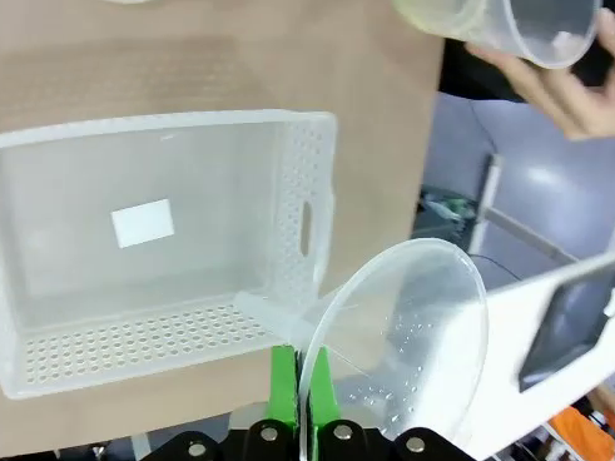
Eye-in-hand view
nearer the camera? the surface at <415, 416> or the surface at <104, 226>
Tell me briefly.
The surface at <415, 416> is closest.
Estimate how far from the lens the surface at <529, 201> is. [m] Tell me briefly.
The depth is 2.25 meters.
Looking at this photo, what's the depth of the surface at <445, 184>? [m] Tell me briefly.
Looks like 1.88 meters.
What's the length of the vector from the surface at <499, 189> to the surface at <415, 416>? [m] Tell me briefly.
Best guess: 2.11 meters.
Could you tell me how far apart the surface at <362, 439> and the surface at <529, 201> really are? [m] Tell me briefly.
About 2.47 meters, straight-line.
